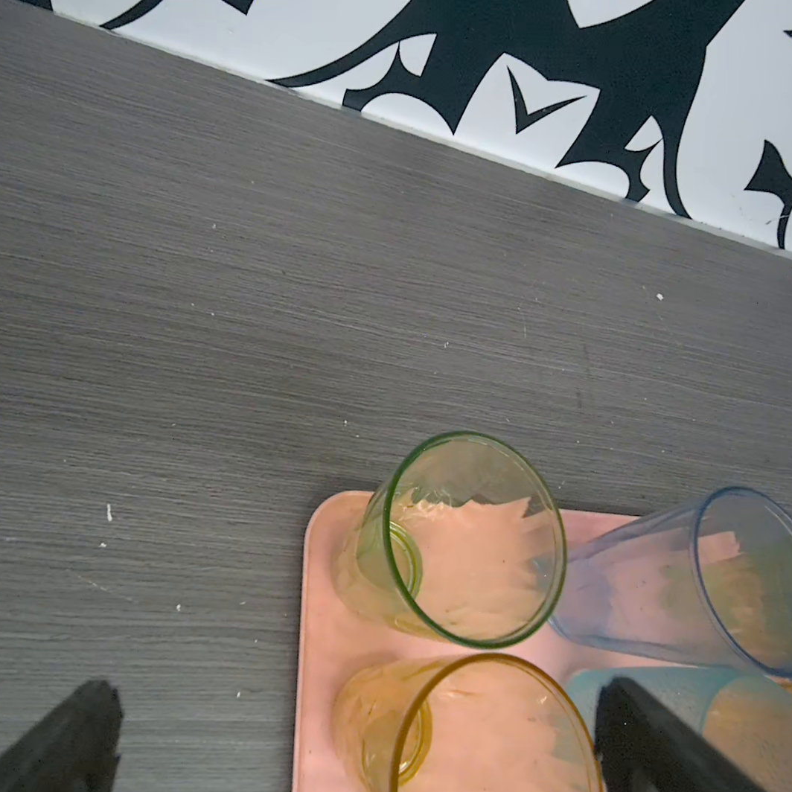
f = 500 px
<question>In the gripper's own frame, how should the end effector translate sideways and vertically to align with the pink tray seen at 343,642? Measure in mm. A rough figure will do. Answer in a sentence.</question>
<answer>It's 2 millimetres left and 161 millimetres down in the gripper's frame.</answer>
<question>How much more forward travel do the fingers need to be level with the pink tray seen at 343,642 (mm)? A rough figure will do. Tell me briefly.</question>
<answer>That'd be 159 millimetres.</answer>
